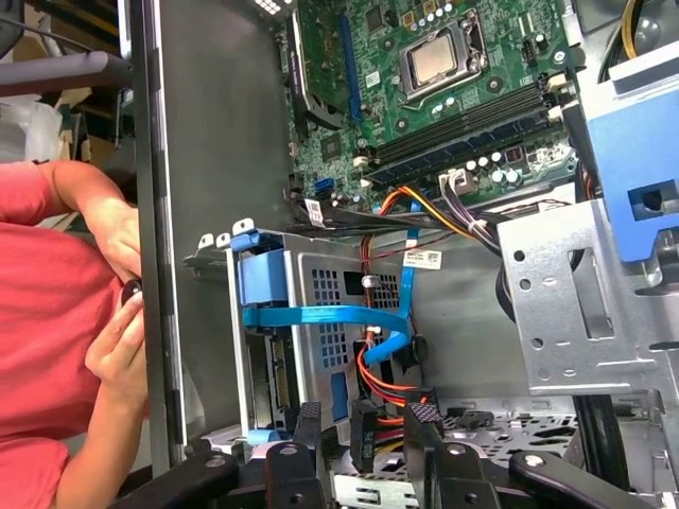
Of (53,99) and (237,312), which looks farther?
(53,99)

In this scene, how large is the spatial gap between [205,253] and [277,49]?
0.28 metres

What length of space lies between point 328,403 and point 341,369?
0.02 metres

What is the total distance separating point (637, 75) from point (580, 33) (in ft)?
0.64

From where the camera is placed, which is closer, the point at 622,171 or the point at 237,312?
the point at 622,171

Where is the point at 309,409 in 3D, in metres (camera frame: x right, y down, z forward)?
(-0.010, 0.053, 0.150)

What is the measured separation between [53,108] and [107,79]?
1.96 m

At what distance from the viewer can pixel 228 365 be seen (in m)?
0.30

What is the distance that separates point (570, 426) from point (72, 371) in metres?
0.72

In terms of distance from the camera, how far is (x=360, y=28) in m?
0.38

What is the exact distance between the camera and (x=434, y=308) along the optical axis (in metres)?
0.34

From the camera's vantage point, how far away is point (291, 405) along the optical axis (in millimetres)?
223

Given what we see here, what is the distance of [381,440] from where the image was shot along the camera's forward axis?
173 millimetres

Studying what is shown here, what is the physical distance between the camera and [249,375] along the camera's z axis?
0.24 meters

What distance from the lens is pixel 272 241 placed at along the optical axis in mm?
246

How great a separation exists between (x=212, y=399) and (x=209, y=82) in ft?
0.79

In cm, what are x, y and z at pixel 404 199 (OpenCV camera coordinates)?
(5.0, -4.5, 31.5)

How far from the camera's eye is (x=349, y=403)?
0.830 feet

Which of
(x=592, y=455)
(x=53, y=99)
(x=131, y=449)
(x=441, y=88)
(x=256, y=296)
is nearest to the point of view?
(x=592, y=455)

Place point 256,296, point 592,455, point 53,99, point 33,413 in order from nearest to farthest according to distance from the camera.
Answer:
point 592,455 → point 256,296 → point 33,413 → point 53,99

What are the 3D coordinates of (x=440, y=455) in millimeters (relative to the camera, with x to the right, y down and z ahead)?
(27, 51, 110)

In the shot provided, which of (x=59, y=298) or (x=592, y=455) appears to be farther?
(x=59, y=298)

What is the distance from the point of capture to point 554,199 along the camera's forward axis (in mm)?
275
